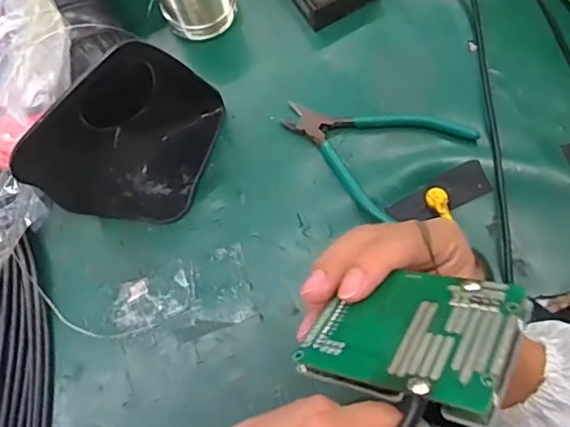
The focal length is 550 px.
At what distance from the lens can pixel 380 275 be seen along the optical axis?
249 mm

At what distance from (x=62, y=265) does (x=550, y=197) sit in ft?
1.277

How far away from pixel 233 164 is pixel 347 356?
0.877 feet

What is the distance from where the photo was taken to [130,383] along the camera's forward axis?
0.422 meters

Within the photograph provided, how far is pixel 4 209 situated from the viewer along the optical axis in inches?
17.28

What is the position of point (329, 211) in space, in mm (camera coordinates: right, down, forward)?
(36, -3, 444)

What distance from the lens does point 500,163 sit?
1.430 ft

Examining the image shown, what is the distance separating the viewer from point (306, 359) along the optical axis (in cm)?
23.2

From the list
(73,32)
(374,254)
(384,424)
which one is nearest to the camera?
(384,424)

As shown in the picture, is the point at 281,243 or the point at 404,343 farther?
the point at 281,243

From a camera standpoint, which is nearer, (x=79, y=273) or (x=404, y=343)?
(x=404, y=343)

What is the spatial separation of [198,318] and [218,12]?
0.888 ft

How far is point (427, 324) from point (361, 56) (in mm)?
335

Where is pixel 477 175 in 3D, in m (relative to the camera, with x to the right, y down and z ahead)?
(0.155, -0.032, 0.441)

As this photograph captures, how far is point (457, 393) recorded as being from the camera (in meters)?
0.194

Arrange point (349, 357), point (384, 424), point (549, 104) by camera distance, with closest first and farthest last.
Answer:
point (384, 424) → point (349, 357) → point (549, 104)

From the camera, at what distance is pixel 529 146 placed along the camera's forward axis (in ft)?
1.459

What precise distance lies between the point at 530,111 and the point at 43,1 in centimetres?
40.0

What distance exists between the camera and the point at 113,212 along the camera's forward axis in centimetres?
45.5

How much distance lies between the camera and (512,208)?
0.429 m

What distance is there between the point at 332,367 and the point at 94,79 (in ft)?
1.015

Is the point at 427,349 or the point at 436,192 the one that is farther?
the point at 436,192

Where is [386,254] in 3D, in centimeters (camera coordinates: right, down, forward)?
(4.6, 1.8, 25.3)
